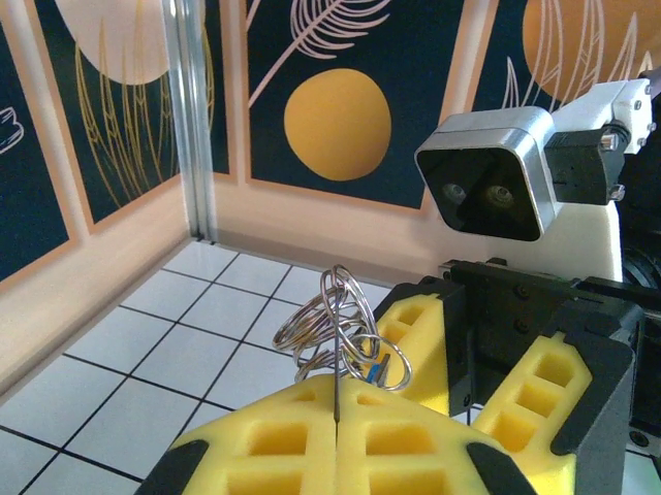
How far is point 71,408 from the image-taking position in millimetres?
447

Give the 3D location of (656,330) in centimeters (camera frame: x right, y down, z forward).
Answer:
(10.7, 2.6, 13.2)

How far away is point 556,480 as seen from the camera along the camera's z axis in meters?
0.09

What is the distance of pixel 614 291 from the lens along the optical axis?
0.463ft

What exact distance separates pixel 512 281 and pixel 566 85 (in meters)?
0.52

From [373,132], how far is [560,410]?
58.4cm

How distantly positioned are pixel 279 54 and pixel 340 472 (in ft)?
2.17

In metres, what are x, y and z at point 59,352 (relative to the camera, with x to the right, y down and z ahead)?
(-0.340, 0.130, 0.512)

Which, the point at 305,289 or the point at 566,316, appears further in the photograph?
the point at 305,289

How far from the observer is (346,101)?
63.1 centimetres

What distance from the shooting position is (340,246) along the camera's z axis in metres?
0.77

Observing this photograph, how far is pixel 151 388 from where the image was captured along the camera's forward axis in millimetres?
479

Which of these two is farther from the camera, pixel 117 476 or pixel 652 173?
pixel 117 476

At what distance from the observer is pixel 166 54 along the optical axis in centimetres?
63.1

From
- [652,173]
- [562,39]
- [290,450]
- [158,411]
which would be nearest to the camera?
[290,450]

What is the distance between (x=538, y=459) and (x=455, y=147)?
3.63 inches

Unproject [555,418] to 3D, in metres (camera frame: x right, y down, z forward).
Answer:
(0.059, 0.044, 0.106)

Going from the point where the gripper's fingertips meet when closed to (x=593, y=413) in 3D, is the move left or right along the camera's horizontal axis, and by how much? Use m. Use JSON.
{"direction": "right", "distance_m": 0.066}

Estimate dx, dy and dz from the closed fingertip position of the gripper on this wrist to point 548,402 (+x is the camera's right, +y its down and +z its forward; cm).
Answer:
(5.9, 0.8, 1.8)

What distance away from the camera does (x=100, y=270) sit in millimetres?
591

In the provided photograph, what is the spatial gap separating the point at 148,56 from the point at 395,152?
39.7 centimetres

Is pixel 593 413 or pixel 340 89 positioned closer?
pixel 593 413

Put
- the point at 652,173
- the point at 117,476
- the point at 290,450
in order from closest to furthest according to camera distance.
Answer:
the point at 290,450 → the point at 652,173 → the point at 117,476

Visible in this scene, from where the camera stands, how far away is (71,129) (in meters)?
0.50

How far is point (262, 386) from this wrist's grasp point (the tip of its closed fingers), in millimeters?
429

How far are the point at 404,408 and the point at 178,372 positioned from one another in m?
0.49

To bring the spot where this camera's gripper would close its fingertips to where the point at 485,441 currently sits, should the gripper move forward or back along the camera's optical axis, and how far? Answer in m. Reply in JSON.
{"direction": "back", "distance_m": 0.030}
